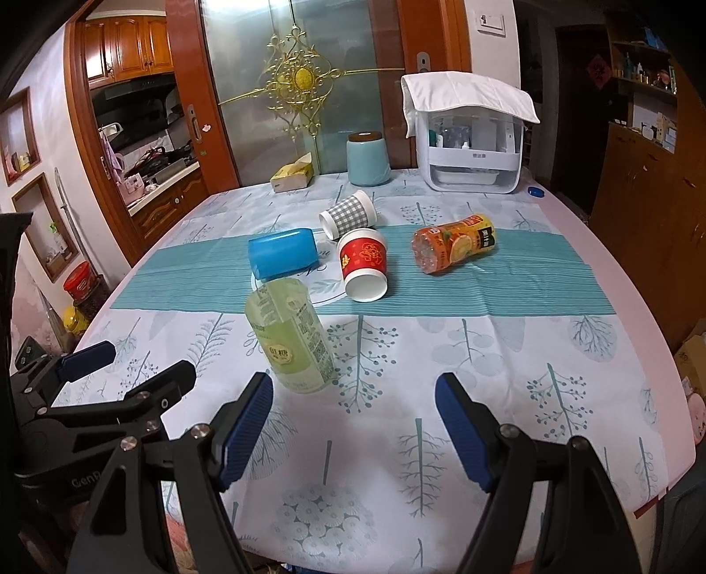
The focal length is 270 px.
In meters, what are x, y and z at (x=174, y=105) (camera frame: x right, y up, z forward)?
(-1.615, 1.785, 1.518)

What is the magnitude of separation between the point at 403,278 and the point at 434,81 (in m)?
0.45

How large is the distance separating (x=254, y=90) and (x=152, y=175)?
1.19 meters

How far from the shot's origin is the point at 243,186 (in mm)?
847

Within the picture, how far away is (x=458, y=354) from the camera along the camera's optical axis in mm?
278

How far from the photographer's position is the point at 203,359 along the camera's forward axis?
310 millimetres

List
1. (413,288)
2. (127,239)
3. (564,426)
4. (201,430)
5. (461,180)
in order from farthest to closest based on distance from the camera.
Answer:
(127,239) → (461,180) → (413,288) → (564,426) → (201,430)

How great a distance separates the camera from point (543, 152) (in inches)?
88.11

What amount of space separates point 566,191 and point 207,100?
11.769 feet

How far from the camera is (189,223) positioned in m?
0.67

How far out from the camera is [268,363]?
29.5 cm

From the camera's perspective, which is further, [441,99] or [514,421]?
[441,99]

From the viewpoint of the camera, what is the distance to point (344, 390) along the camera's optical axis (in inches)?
10.37

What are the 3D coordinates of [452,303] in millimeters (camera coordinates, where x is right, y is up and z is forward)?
(126, 1, 332)

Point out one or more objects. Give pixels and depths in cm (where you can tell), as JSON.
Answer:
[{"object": "red paper cup", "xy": [364, 270], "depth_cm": 31.6}, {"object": "blue cup", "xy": [283, 253], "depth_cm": 38.1}, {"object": "clear green cup", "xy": [291, 336]}, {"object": "orange drink bottle", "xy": [455, 245], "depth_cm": 34.4}, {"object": "grey checked paper cup", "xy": [349, 215], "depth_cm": 43.8}]

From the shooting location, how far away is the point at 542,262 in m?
0.37

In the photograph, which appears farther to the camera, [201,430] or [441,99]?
[441,99]

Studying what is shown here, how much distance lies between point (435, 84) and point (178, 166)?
71.41 inches
